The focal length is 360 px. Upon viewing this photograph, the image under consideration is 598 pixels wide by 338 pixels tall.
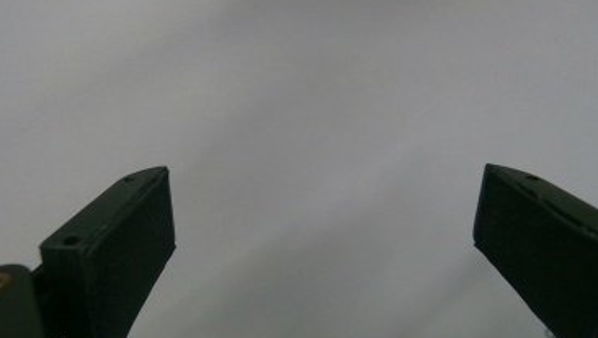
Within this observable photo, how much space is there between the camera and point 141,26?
0.215 m

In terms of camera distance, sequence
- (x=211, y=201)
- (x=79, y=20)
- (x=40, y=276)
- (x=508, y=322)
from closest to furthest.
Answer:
(x=40, y=276) < (x=508, y=322) < (x=211, y=201) < (x=79, y=20)

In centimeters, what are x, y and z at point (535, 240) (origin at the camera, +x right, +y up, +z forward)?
(5.0, -1.5, 7.7)

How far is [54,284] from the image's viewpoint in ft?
0.204

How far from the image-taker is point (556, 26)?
0.182 m

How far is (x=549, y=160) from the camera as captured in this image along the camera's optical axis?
14.6 cm

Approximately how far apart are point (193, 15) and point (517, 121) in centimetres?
18.7

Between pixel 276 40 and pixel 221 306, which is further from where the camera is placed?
pixel 276 40

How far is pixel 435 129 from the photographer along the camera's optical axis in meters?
0.158

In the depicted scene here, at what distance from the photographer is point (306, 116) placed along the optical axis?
169 mm

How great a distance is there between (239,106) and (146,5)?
0.378ft

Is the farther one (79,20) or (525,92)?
(79,20)

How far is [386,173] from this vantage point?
15.0cm

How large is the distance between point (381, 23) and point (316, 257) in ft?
0.441

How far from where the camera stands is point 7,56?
8.42 inches

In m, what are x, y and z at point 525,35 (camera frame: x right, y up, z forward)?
(0.114, 0.068, 0.181)

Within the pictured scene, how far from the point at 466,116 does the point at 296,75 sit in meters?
0.083

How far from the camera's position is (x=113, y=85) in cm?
19.2

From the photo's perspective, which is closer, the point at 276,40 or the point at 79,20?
the point at 276,40

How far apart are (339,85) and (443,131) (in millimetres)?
54

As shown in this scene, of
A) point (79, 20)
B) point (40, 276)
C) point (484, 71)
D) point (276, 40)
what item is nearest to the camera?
point (40, 276)

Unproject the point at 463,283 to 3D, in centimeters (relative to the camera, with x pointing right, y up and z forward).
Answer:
(5.7, -4.0, 12.6)
